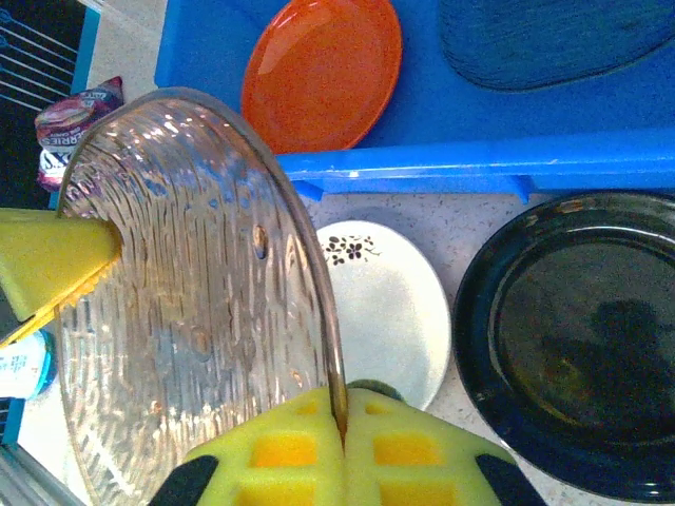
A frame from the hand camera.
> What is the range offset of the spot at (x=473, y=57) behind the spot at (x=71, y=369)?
by 8 centimeters
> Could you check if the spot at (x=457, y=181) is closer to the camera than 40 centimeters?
Yep.
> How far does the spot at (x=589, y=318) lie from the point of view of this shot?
Estimated at 22 centimeters.
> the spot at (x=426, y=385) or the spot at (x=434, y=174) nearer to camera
The spot at (x=434, y=174) sits closer.
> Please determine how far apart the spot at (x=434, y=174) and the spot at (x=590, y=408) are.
About 15 centimeters apart.
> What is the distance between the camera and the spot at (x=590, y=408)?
Depth: 21 centimeters.
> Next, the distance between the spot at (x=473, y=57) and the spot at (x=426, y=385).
roughly 22 centimeters
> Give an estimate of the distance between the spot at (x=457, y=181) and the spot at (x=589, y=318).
That's roughly 10 centimeters.
